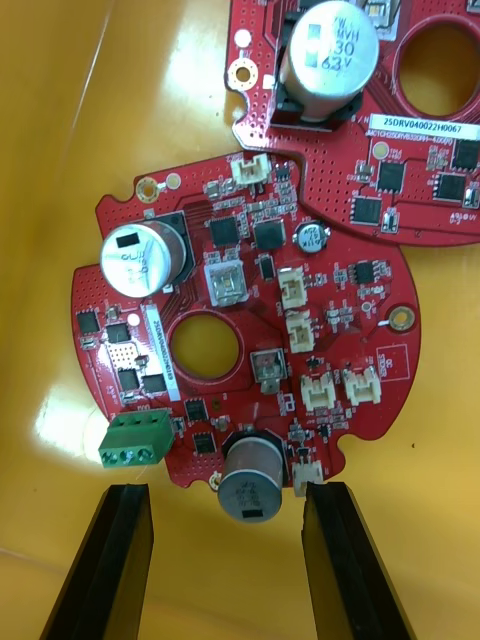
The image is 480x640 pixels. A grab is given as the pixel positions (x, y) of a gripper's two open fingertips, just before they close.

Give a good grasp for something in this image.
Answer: [[122, 175], [187, 323]]

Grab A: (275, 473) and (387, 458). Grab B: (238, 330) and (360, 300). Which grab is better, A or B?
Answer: B

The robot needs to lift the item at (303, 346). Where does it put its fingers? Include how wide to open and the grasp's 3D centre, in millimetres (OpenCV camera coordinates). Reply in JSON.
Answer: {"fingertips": [[238, 316], [354, 295]], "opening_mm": 28, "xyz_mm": [16, -1, 96]}

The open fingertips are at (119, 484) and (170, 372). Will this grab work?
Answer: Yes

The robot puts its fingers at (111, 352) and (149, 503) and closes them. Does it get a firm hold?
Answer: Yes

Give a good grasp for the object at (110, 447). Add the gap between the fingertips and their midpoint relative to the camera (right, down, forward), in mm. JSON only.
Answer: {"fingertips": [[133, 381], [150, 478]], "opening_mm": 31, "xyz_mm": [-25, 34, 110]}

